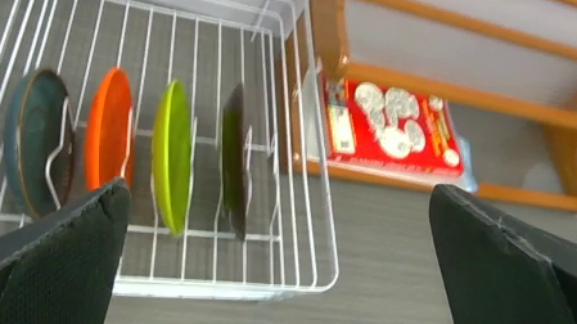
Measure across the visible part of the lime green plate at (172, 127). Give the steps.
True span ≈ 13.1 cm
Edge pixels: (172, 82), (172, 232)
Span in the image = 232 − 82 = 150 px
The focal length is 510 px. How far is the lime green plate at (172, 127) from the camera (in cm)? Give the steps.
Distance = focal length × true span / span in the image = 510 × 13.1 / 150 = 44.5 cm
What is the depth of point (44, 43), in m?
0.575
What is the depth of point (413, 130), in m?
0.671
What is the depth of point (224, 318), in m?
0.494
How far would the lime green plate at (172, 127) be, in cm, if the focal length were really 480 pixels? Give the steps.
Distance = focal length × true span / span in the image = 480 × 13.1 / 150 = 41.9 cm
